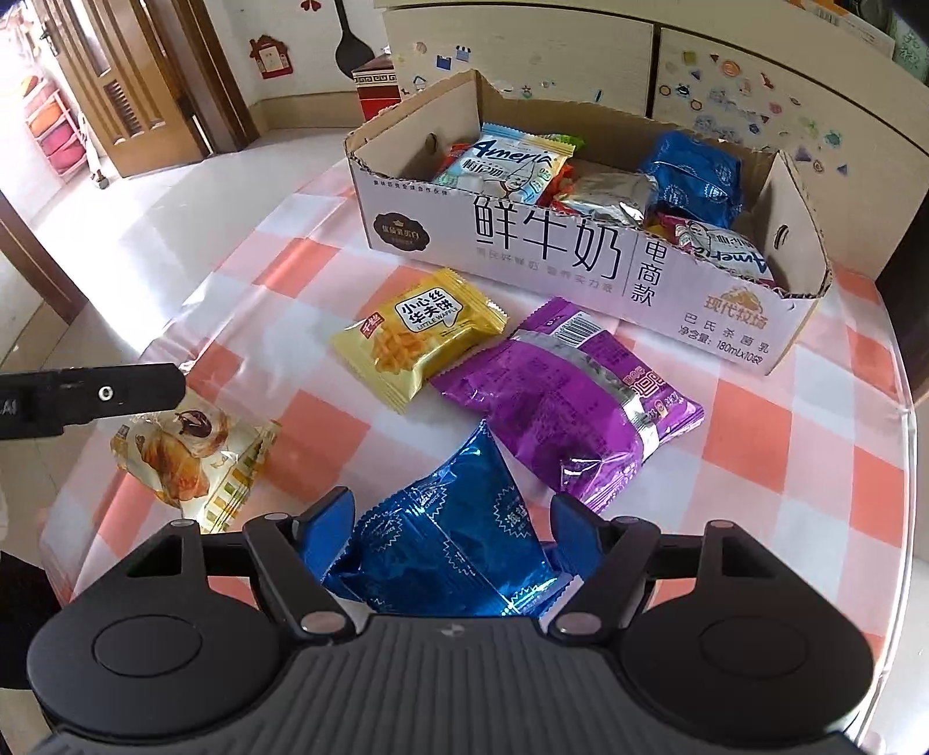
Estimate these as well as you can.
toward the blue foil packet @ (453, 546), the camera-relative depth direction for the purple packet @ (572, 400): closer
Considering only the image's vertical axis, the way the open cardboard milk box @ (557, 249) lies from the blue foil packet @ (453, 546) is up.
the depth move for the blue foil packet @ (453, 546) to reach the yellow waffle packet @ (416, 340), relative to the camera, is farther
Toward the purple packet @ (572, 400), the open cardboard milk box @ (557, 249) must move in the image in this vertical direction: down.
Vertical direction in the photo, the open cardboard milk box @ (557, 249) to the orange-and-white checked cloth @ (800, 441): down.
